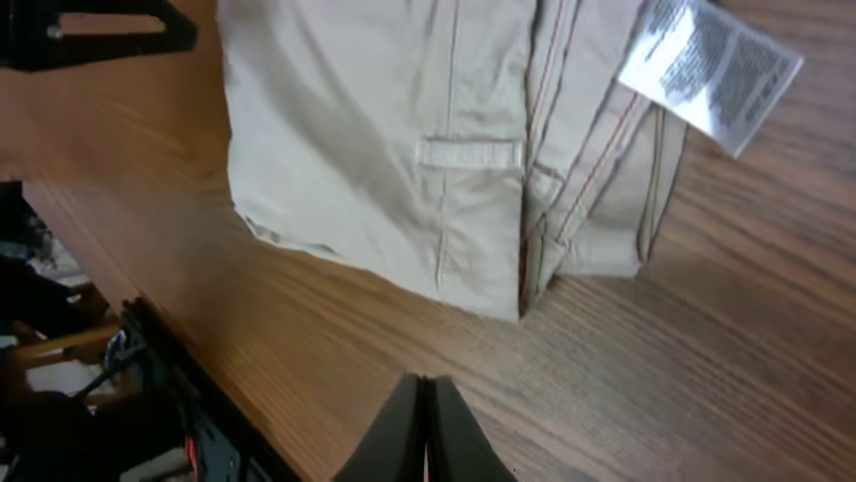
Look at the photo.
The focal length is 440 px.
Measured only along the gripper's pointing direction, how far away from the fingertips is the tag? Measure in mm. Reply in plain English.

About 121 mm, forward only.

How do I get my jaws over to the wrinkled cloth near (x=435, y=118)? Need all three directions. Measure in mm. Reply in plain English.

5 mm to the right, 33 mm up and 169 mm forward in the hand's frame.

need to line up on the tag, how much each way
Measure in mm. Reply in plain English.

About 118 mm to the right and 62 mm up.

